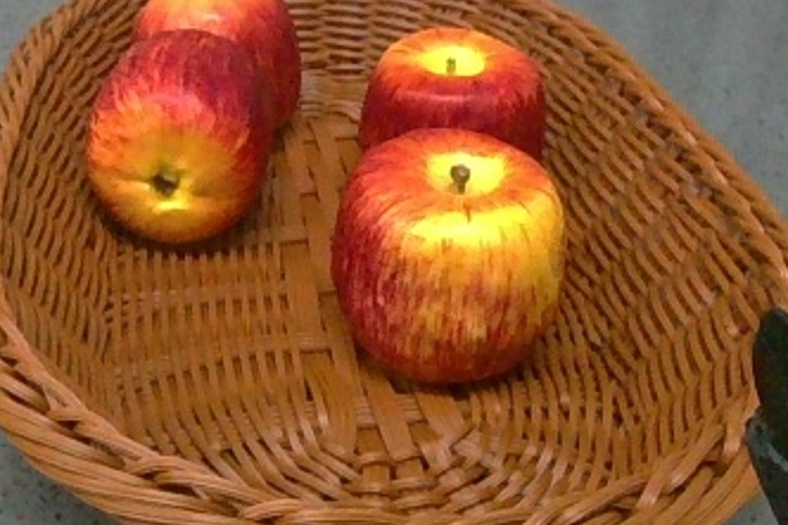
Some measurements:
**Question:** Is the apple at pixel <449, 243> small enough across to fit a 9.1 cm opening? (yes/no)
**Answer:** yes

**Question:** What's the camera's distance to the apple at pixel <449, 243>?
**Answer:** 25.4 cm

